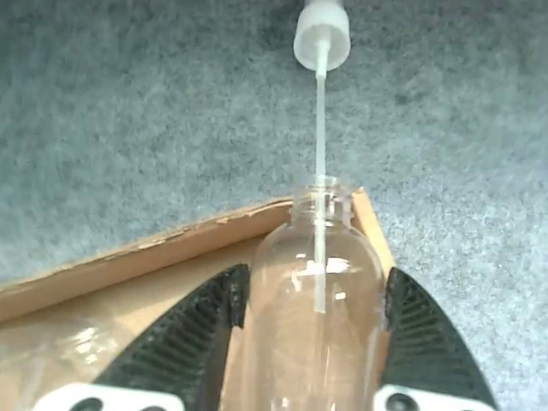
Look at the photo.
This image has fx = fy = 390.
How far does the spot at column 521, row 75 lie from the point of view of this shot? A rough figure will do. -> Roughly 20 cm from the viewpoint.
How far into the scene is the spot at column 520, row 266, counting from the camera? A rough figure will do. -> Close to 18 cm.
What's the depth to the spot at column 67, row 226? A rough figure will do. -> That's 15 cm.
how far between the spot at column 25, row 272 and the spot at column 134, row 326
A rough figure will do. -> Close to 5 cm.
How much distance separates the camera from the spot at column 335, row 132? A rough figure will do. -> Roughly 18 cm.
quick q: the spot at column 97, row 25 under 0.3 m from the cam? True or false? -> true
